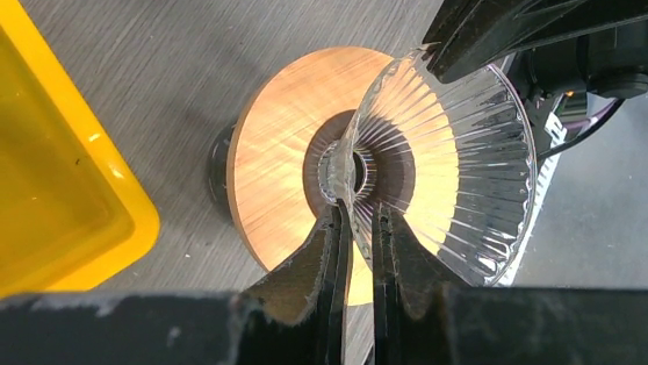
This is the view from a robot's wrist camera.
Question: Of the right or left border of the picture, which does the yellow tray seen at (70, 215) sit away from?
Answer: right

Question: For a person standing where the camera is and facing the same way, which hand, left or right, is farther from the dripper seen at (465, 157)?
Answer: left

